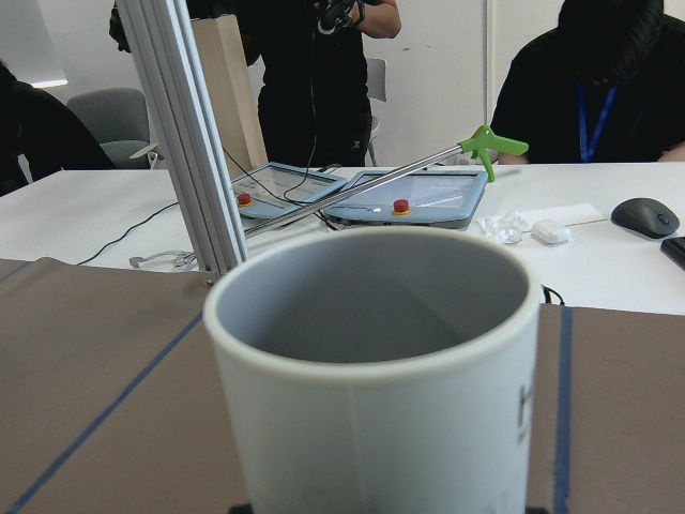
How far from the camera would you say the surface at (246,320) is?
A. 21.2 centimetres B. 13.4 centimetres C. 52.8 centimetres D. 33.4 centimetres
B. 13.4 centimetres
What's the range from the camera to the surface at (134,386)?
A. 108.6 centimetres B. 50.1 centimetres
B. 50.1 centimetres
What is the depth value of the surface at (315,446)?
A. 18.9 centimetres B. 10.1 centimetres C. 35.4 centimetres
B. 10.1 centimetres
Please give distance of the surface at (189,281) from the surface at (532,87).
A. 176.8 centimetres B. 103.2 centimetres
B. 103.2 centimetres
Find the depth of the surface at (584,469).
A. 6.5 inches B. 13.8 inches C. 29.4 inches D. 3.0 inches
B. 13.8 inches
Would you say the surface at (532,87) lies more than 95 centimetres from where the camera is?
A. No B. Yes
B. Yes
